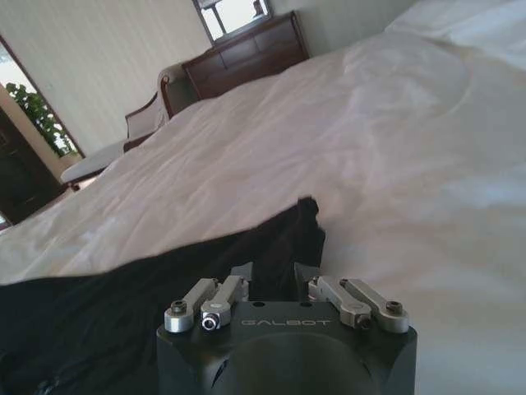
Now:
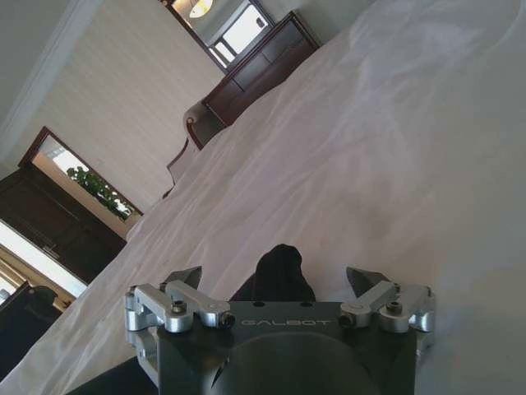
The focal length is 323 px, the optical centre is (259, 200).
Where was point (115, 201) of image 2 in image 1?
[54, 134]
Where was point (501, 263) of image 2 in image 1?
[415, 221]
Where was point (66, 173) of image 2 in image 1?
[5, 87]
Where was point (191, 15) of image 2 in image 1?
out of view
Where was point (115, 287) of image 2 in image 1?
[92, 211]
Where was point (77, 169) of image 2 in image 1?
[19, 86]
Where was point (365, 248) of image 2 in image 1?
[343, 208]
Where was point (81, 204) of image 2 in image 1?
[16, 126]
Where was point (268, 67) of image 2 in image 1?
[255, 54]
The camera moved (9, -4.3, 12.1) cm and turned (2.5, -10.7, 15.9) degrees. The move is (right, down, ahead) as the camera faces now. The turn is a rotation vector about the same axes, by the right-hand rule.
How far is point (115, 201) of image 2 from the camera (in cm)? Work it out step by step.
Match in image 1: (54, 134)
Lens distortion: small
Corrected for the turn = (54, 134) rotated by (-2.5, 10.7, -15.9) degrees = (123, 199)
Shift in x = 123 - 115 = 8 px, too small to triangulate
Estimated depth ≈ 545.9 cm
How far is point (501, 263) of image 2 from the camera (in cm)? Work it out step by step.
Match in image 1: (415, 221)
Lens distortion: small
Corrected for the turn = (415, 221) rotated by (-2.5, 10.7, -15.9) degrees = (499, 181)
Shift in y = 181 - 263 = -82 px
Pixels from centre = 181 - 200 = -19 px
Depth = (focal length * move down - pixels from centre * move ahead) / shift = (323 * (-4.3) - (-19) * 12.1) / (-82) = (-1388.9 - (-229.9)) / (-82) = -1159 / (-82) = 14.1 cm
